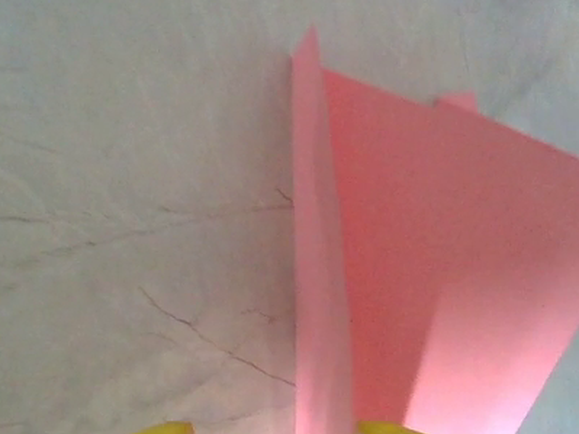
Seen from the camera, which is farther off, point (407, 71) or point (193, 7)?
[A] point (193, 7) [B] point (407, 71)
[B]
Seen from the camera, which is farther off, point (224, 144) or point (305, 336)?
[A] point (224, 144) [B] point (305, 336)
[B]
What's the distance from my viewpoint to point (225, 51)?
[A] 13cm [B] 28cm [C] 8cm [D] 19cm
[A]
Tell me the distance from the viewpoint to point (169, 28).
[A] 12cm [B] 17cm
[A]
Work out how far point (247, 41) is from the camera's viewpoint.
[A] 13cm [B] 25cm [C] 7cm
[A]
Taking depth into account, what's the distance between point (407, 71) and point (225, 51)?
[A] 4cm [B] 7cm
[B]
